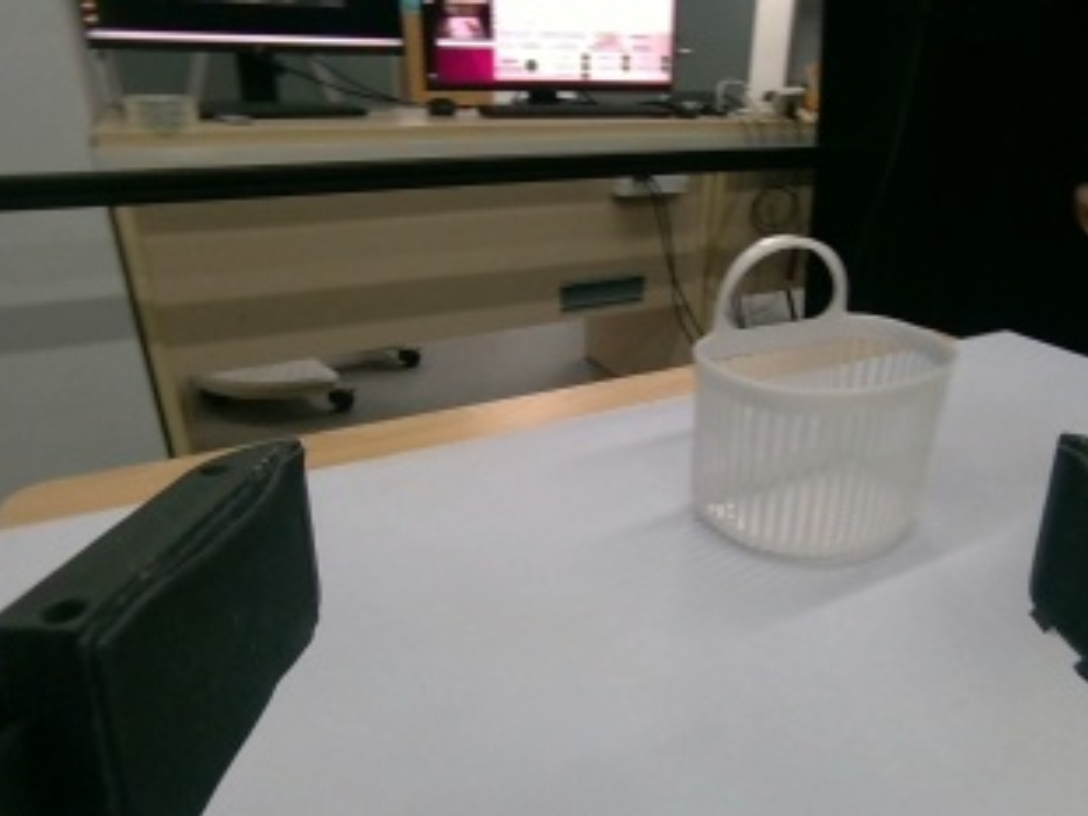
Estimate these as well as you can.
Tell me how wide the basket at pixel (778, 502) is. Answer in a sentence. The span of the basket at pixel (778, 502) from edge to edge is 11.7cm.
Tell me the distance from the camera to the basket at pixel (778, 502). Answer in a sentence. The image puts the basket at pixel (778, 502) at a depth of 36.2cm.
